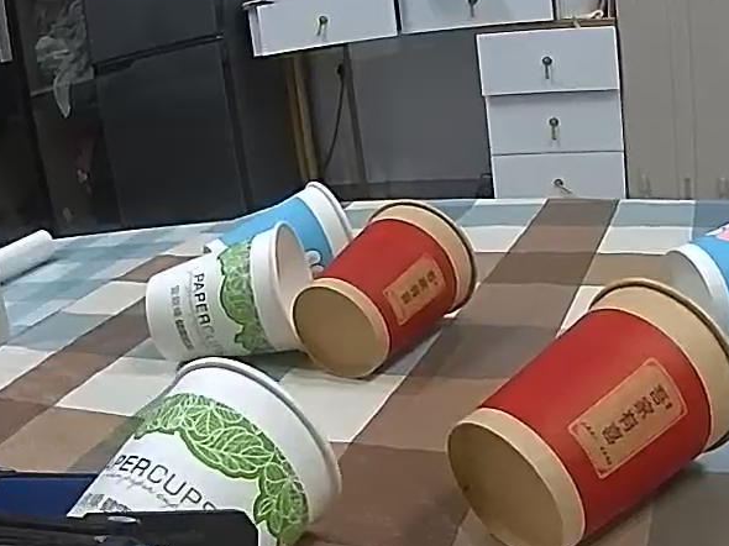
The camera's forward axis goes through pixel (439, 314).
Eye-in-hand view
Operator: Write the position of the red cup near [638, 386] relative to the camera as x, y, z, in centimetres, using the axes x right, y down, z forward.
Robot: (5.1, 1.5, 23.7)
